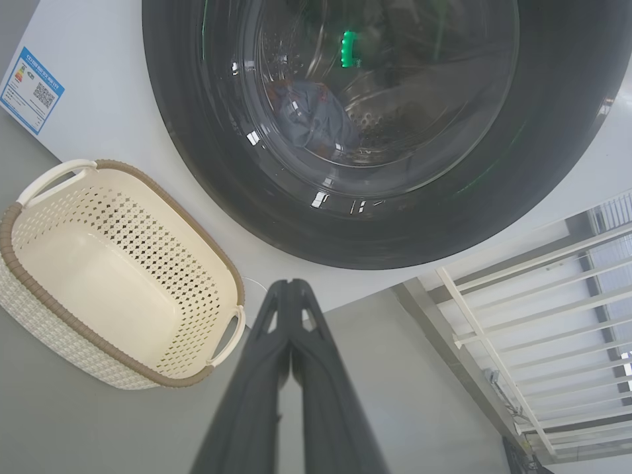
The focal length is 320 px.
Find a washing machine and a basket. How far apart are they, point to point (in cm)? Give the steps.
Washing machine: at (276, 126), depth ≈ 46.5 cm
Basket: at (118, 285), depth ≈ 51.0 cm
Gap across the image ≈ 35.0 cm
Depth gap = 51.0 - 46.5 = 4.5 cm
Straight-line distance = √(gap across the image² + depth gap²) = √(35.0² + 4.5²) = 35.3 cm
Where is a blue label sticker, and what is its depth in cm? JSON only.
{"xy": [32, 90], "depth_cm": 43.6}
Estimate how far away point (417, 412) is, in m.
1.193
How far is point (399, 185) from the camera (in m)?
0.429
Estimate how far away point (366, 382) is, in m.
0.989
